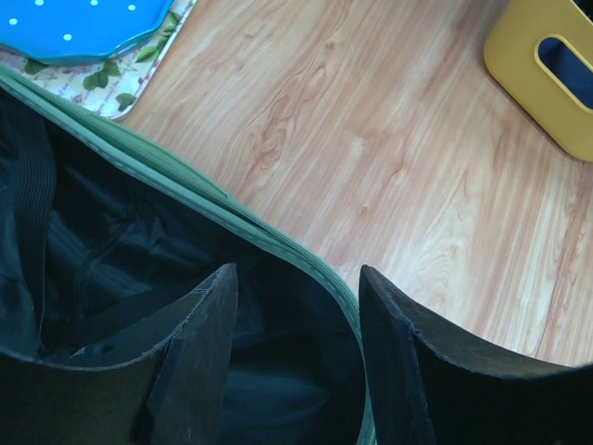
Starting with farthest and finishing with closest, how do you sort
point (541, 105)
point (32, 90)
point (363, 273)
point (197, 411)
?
point (541, 105)
point (32, 90)
point (363, 273)
point (197, 411)

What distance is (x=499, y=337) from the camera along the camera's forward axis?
344 mm

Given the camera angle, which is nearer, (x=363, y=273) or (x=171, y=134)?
(x=363, y=273)

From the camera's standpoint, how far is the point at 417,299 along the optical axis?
343mm

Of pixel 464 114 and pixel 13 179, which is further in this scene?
pixel 464 114

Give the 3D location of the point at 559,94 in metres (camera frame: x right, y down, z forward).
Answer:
(0.250, -0.122, 0.376)

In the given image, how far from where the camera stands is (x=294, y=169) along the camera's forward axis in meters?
0.364

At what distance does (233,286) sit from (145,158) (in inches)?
4.60

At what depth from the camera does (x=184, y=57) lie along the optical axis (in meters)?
0.384

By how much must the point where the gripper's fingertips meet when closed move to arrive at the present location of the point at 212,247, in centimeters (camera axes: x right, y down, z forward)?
(-5.6, -0.2, 12.0)

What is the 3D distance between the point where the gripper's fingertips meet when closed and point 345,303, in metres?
0.077

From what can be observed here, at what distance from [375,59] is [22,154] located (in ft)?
1.083

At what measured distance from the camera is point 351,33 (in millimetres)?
425

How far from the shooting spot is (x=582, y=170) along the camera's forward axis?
41.5 cm

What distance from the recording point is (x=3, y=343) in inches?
10.28

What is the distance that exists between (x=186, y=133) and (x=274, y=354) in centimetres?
20.7

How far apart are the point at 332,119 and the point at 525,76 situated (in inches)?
7.82

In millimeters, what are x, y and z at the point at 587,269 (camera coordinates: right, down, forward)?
(281, 45, 378)

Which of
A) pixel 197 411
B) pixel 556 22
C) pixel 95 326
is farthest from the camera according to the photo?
pixel 556 22

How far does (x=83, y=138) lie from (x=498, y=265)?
1.142ft

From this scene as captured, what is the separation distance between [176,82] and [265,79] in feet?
0.274

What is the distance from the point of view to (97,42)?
35.8 centimetres

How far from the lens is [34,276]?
10.55 inches

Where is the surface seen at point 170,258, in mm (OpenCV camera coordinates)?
(-87, 25, 279)

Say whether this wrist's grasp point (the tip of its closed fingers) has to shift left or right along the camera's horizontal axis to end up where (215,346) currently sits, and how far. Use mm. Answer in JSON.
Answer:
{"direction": "left", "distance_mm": 22}

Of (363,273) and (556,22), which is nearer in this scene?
(363,273)

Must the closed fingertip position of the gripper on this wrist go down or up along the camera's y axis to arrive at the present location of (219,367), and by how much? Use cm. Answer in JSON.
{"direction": "down", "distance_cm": 2.3}
